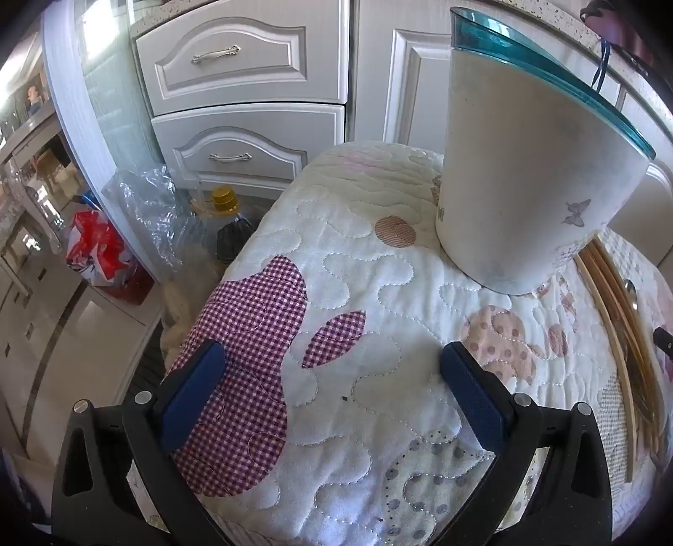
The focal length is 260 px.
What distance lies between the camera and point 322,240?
15.2 cm

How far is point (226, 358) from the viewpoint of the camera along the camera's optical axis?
108mm

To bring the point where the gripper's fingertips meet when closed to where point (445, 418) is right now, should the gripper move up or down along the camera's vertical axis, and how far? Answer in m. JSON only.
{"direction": "down", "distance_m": 0.027}

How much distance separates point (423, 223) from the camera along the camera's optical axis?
16.2 cm

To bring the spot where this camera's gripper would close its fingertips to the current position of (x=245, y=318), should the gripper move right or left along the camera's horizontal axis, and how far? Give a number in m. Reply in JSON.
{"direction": "left", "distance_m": 0.043}

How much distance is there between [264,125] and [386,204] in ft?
1.120

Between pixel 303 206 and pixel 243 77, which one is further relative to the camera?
pixel 243 77

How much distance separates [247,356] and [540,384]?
14.9 cm

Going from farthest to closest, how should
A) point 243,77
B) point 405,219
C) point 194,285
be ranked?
point 194,285
point 243,77
point 405,219

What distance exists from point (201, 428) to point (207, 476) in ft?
0.074

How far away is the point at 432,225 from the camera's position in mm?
161

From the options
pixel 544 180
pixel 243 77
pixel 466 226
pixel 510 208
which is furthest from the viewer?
pixel 243 77

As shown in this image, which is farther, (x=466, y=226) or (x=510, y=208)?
(x=466, y=226)

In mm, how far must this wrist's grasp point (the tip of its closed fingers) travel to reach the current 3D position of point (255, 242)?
74

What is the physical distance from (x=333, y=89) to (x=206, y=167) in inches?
13.22

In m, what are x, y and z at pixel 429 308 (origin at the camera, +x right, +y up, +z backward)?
(0.049, -0.017, -0.124)

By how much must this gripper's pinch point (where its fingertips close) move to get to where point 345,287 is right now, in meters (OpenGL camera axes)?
(0.006, 0.028, -0.001)

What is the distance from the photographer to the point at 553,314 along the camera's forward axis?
119 mm

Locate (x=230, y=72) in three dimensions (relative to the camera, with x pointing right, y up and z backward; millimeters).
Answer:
(-176, 348, -319)

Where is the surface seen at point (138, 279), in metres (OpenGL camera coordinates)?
(-0.636, -0.017, -0.676)

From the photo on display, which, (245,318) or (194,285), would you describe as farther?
(194,285)

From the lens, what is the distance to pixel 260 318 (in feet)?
0.396

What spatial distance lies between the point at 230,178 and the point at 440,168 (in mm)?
454

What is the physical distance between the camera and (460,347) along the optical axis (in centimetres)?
9.9

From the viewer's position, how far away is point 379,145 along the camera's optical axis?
229 mm

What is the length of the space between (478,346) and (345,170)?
0.527ft

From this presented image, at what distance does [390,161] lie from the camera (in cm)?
20.8
